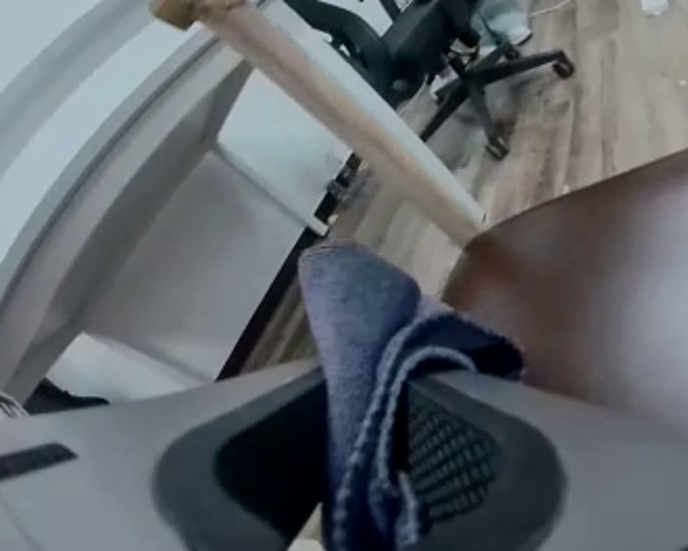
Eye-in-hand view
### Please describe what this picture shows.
A gripper with grey and black fingers holds a folded blue cloth, with a brown surface to the right and a black wheeled chair on a wood-look floor in the background.

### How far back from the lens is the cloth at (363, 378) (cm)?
~9.3cm

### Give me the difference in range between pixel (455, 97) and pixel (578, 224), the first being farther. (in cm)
~83.8cm

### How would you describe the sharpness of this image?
The image is rather soft and somewhat blurry, with little fine detail.

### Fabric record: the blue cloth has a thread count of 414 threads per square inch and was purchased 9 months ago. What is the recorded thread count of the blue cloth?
The recorded thread count of the blue cloth is 414 threads per square inch.

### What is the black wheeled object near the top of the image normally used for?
It is an office chair, which is normally used for sitting at a desk or workstation.

